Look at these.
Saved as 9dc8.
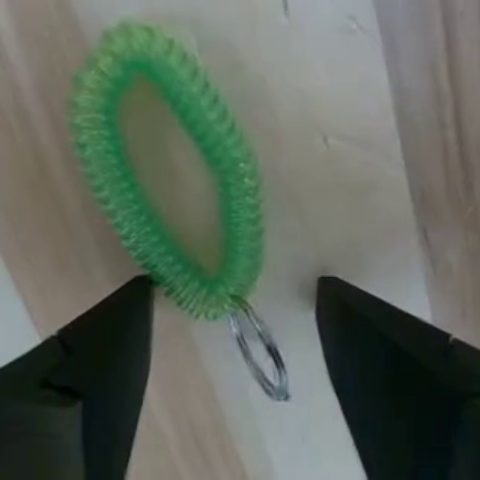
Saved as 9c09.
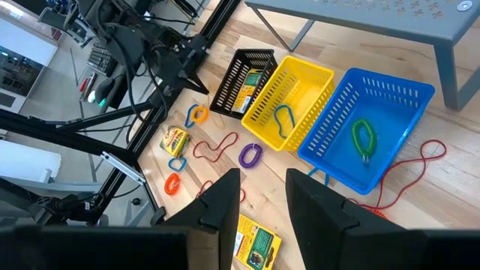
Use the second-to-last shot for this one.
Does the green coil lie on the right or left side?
left
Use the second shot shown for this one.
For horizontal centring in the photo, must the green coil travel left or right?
left
